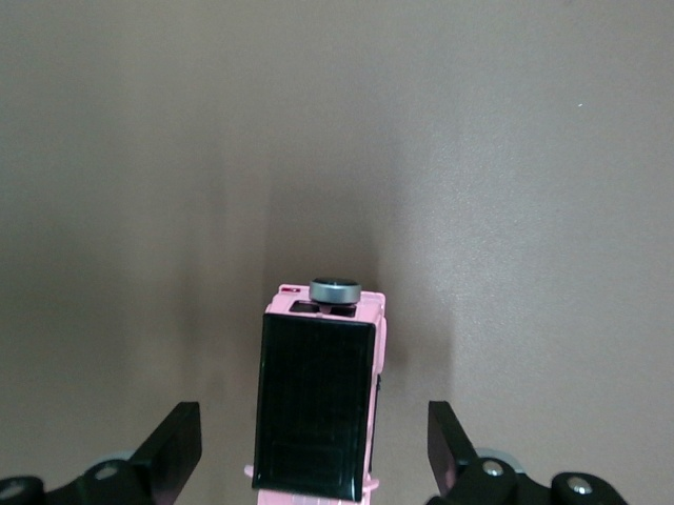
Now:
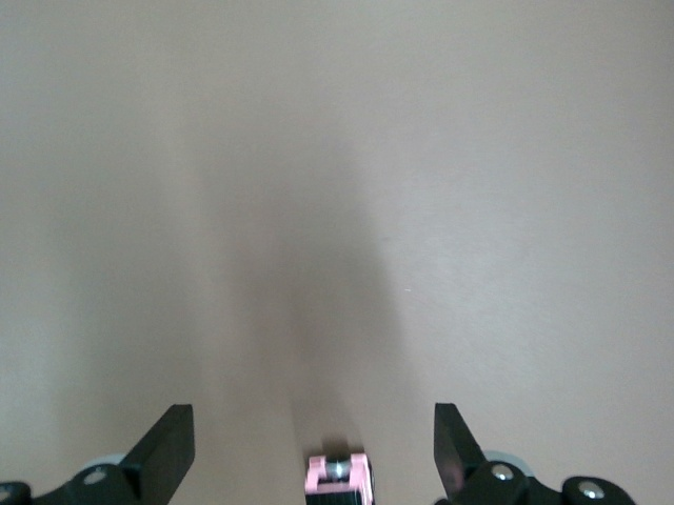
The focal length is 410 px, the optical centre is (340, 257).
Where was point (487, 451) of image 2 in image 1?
[624, 410]
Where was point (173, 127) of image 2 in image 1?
out of view
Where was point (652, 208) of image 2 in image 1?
out of view
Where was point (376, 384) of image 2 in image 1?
[468, 254]
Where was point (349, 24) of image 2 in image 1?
out of view
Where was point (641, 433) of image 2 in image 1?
out of view
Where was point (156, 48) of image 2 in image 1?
out of view
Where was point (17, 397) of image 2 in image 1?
out of view
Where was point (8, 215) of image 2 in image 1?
out of view
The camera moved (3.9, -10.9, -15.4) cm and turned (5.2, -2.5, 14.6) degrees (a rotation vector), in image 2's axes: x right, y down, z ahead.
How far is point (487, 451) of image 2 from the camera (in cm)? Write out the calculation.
In image 1: (624, 410)
Lens distortion: small
Without the rotation = (624, 410) rotated by (-5.2, 2.5, -14.6) degrees = (697, 374)
Parallax in x = 697 - 487 = 210 px
Pixels from centre = 697 - 340 = 357 px
Depth = (focal length · move right - pixels from centre · move ahead) / parallax = (410 · 3.9 - 357 · (-15.4)) / 210 = (1599 - (-5497.8)) / 210 = 7096.8 / 210 = 33.8 cm
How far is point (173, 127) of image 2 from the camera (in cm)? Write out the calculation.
In image 1: out of view, so can't triangulate
Depth ≈ 36.9 cm
